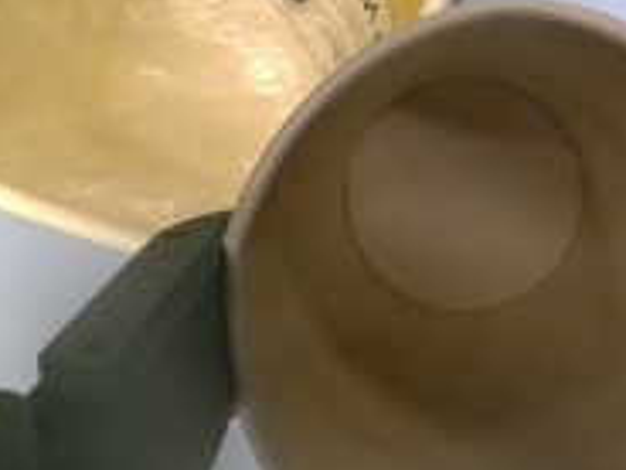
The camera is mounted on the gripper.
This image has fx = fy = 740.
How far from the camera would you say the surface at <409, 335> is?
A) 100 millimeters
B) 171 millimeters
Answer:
B
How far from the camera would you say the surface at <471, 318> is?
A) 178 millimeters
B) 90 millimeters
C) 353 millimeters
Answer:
A
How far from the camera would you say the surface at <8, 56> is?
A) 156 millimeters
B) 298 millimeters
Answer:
B
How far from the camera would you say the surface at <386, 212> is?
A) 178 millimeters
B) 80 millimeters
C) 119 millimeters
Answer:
A
